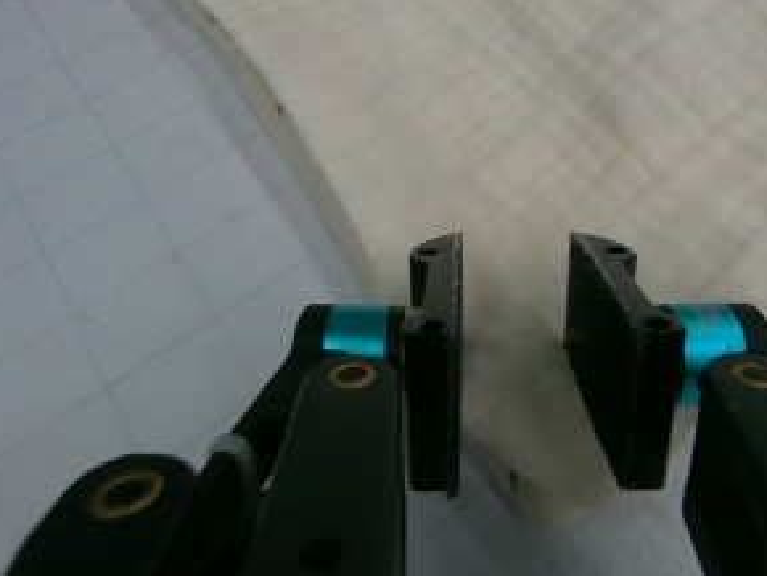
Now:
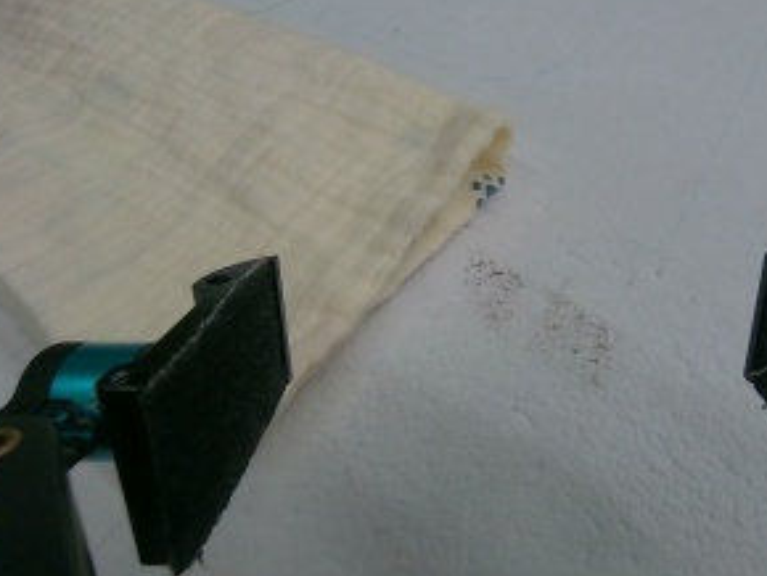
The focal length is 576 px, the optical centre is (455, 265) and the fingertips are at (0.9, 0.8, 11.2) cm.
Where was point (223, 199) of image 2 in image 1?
[582, 108]
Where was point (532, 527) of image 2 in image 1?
out of view
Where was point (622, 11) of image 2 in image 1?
out of view
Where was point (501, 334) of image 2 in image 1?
out of view
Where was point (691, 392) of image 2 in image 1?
out of view
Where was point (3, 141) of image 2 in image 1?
out of view
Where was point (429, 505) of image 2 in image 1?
out of view
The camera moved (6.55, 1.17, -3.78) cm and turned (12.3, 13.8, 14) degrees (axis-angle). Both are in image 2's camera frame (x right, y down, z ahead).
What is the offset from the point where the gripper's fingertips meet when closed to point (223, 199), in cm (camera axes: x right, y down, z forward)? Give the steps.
Same point in image 1: (582, 108)
Lens distortion: small
With the camera's turn undone = (582, 108) rotated by (-12.3, -13.8, -14) degrees = (415, 228)
Shift in x = 415 − 223 = 192 px
Pixels from centre = 415 − 455 = -40 px
Depth = (focal length × move right − pixels from centre × move ahead) ÷ shift = (576 × 6.55 − (-40) × (-3.78)) ÷ 192 = (3772.8 − 151.2) ÷ 192 = 3621.6 ÷ 192 = 18.9 cm
Right of the camera = (x − centre x) × depth ÷ focal length = (223 − 455) × 18.9 ÷ 576 = -7.6 cm
Down from the camera = (y − centre y) × depth ÷ focal length = (199 − 265) × 18.9 ÷ 576 = -2.2 cm
Offset = (right, down, depth) − fingertips = (-7.6, -2.2, 18.9) − (0.9, 0.8, 11.2) = (-8.5, -3.0, 7.7) cm
Is that point where the fingertips would close? no
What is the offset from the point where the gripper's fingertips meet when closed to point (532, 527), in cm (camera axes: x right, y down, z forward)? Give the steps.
Same point in image 1: out of view, so can't triangulate
Estimated depth ≈ 12.8 cm
Right of the camera = (x − centre x) × depth ÷ focal length = (532 − 455) × 12.8 ÷ 576 = 1.7 cm
Down from the camera = (y − centre y) × depth ÷ focal length = (527 − 265) × 12.8 ÷ 576 = 5.8 cm
Offset = (right, down, depth) − fingertips = (1.7, 5.8, 12.8) − (0.9, 0.8, 11.2) = (0.8, 5.0, 1.6) cm
Is that point where the fingertips would close? no
